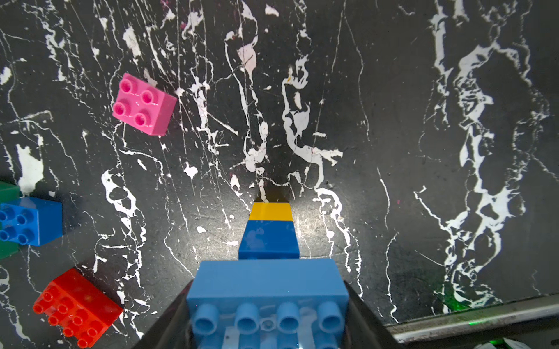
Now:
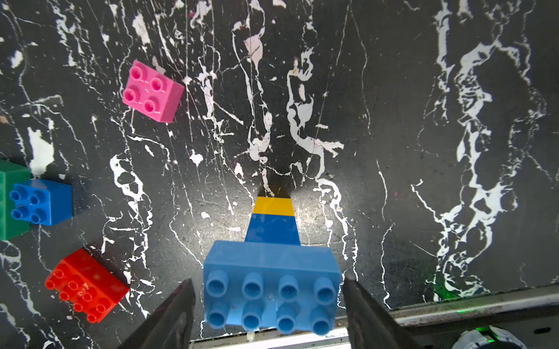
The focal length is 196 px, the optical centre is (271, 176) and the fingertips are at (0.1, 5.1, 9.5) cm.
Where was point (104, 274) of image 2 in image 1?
[96, 295]
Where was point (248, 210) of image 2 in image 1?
[246, 223]
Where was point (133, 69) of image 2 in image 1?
[123, 82]
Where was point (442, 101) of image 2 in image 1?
[442, 105]
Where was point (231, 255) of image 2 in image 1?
[222, 284]
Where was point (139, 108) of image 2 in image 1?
[129, 122]
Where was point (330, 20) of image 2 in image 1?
[324, 27]
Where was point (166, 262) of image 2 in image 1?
[161, 280]
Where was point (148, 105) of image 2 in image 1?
[139, 118]
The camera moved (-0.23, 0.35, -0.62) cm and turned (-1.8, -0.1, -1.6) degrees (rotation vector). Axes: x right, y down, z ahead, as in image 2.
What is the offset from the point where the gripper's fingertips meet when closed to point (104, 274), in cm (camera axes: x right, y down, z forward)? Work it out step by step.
Match in image 1: (96, 295)
Lens distortion: small
Corrected for the turn = (96, 295) rotated by (1.8, 0.1, 1.6) degrees = (97, 282)
Shift in y = 282 - 274 = 8 px, too small to triangulate
Depth by eye ≈ 20.1 cm
Right of the camera ≈ -17.3 cm
Down from the camera ≈ 9.4 cm
Offset = (right, down, depth) - fingertips = (-17.3, 9.4, 20.1) - (0.1, 5.1, 9.5) = (-17.4, 4.3, 10.6) cm
Would the fingertips close on that exact spot? no
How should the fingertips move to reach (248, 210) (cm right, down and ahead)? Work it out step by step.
Match in image 1: (246, 223)
Lens distortion: small
Corrected for the turn = (246, 223) rotated by (1.8, 0.1, 1.6) degrees = (245, 216)
Shift in y = 216 - 210 = 6 px, too small to triangulate
Depth by eye ≈ 18.7 cm
Right of the camera ≈ -2.2 cm
Down from the camera ≈ 3.0 cm
Offset = (right, down, depth) - fingertips = (-2.2, 3.0, 18.7) - (0.1, 5.1, 9.5) = (-2.3, -2.1, 9.2) cm
Would the fingertips close on that exact spot? no
